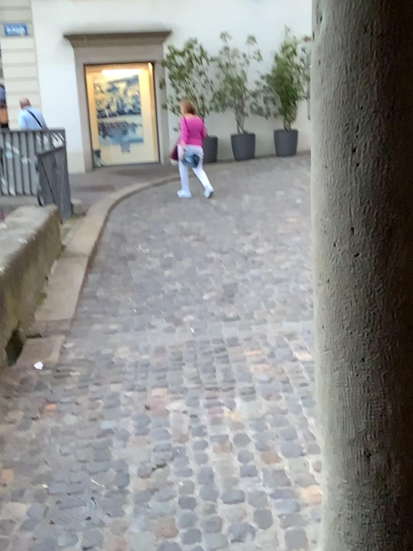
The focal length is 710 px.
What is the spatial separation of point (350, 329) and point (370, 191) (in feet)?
0.93

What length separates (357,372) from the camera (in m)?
1.46

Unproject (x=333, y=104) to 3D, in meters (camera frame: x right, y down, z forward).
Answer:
(0.25, -0.33, 1.37)

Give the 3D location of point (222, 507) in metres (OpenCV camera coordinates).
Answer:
(0.06, 0.87, 2.74)

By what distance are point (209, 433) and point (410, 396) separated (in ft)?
6.76

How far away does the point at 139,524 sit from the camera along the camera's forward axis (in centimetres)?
267

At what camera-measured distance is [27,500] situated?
114 inches

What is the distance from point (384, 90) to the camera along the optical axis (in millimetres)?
1300

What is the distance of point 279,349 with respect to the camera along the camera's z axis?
14.2 ft

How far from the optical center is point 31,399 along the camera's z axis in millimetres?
3951

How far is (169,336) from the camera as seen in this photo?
15.6 ft

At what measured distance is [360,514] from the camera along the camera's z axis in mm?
1523

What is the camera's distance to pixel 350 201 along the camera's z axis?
4.55ft

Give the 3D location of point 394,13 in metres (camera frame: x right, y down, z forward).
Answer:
(0.34, -0.47, 1.26)
